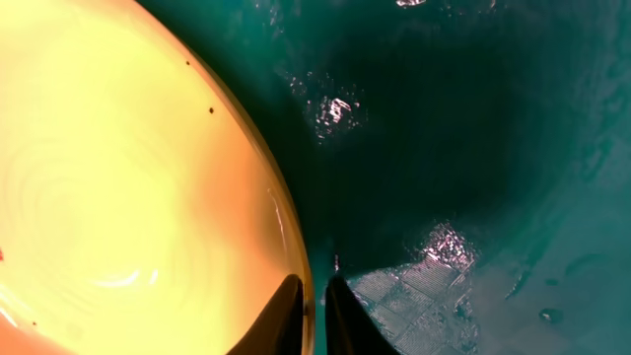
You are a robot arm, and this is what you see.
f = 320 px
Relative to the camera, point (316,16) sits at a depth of 0.078 m.
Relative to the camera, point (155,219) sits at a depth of 0.117 m.
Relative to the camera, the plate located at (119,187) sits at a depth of 0.114 m.
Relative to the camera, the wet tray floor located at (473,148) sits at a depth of 0.081 m.
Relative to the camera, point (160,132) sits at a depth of 0.103 m.
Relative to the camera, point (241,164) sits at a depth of 0.101 m.
